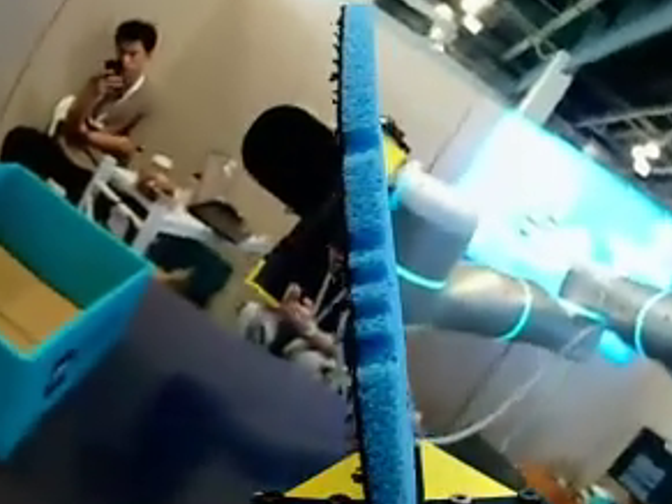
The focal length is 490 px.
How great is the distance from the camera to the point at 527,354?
2089 mm

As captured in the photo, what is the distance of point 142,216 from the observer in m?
1.65

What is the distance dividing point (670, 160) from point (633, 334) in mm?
6507

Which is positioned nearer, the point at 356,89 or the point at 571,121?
the point at 356,89

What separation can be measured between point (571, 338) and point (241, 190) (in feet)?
6.51

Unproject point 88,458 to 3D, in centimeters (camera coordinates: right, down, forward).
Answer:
(-28.2, 22.4, 46.0)

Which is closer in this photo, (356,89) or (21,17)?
(356,89)

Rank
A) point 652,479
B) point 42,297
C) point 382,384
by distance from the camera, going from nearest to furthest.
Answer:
point 382,384
point 42,297
point 652,479

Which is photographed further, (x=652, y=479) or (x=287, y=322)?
(x=652, y=479)

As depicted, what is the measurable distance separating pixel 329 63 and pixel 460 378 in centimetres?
168.4

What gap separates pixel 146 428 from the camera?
575mm

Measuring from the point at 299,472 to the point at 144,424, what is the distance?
25.3 centimetres

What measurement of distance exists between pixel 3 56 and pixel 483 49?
20.075ft

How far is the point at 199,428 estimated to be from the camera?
0.65 metres

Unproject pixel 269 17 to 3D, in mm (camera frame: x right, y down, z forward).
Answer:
(-385, -1236, 2375)

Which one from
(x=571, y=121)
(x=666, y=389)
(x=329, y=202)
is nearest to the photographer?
(x=329, y=202)

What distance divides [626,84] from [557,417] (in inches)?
199.60

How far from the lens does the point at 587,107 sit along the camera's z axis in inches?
233.36

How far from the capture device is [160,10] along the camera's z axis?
87.51 inches

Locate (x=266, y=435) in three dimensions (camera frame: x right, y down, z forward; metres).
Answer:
(-0.117, 0.294, 0.746)

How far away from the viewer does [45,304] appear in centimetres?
64.6

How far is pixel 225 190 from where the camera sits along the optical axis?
91.60 inches

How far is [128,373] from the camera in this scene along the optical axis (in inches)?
25.83
